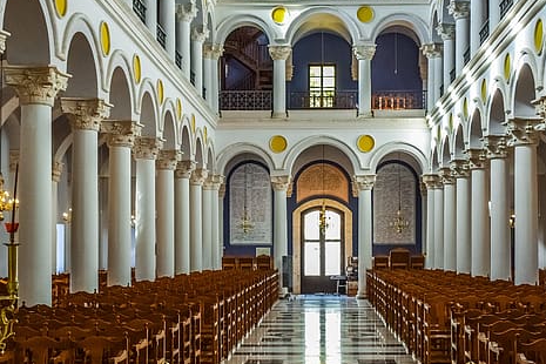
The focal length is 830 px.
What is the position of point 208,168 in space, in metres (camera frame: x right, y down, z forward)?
(-2.28, -0.47, 29.84)

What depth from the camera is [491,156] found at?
1995cm

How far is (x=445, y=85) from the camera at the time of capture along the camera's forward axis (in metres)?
26.2

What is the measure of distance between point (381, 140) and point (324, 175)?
5114 mm

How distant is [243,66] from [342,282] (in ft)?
32.3

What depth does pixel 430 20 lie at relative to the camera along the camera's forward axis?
95.9 feet

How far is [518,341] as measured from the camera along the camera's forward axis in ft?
22.9

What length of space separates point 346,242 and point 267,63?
808 centimetres

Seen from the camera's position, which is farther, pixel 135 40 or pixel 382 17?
pixel 382 17

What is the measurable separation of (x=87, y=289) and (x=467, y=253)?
12.2m

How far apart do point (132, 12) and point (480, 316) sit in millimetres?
10947

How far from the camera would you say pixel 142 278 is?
20525 mm

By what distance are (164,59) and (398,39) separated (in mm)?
15350

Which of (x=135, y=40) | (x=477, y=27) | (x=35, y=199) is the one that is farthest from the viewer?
(x=477, y=27)

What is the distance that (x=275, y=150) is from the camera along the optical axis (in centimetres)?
3037

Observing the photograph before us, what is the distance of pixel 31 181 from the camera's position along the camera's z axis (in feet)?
40.7

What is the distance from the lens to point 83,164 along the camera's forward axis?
15344 millimetres

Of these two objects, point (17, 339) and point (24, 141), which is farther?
point (24, 141)

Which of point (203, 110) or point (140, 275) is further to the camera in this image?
point (203, 110)

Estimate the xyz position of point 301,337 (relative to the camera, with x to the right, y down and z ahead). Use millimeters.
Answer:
(556, 3060, 16236)

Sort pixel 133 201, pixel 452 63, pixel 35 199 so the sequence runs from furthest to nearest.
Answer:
pixel 133 201
pixel 452 63
pixel 35 199

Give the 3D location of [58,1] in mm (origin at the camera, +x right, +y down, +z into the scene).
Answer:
(-3225, -2702, 12869)

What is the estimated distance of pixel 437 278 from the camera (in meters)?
18.3
